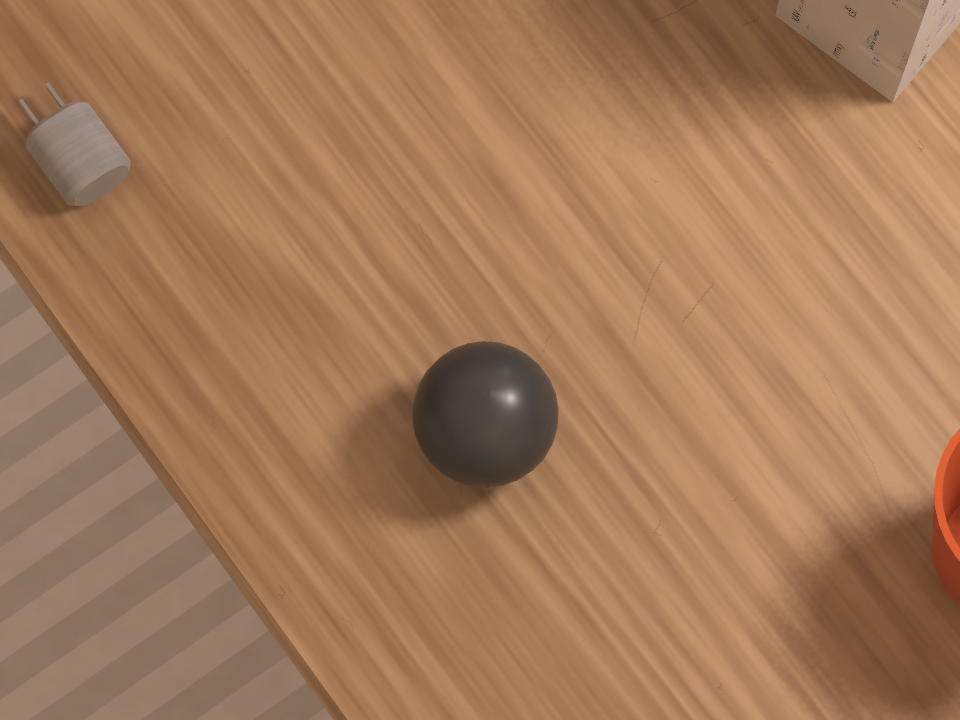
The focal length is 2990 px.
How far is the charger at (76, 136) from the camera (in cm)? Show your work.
Actual span ≈ 3.1 cm
Edges: (38, 164), (100, 119)
Apparent span = sqrt((100 - 38)^2 + (164 - 119)^2) = 77 px
Distance from the camera = focal length * actual span / apparent span = 2990 * 3.1 / 77 = 120.4 cm
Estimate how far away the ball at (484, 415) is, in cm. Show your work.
Actual span ≈ 5.6 cm
Edges: (434, 466), (537, 363)
Apparent span = sqrt((537 - 434)^2 + (466 - 363)^2) = 146 px
Distance from the camera = focal length * actual span / apparent span = 2990 * 5.6 / 146 = 114.7 cm
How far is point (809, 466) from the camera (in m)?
1.181
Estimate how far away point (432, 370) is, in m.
1.147
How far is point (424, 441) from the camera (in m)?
1.145
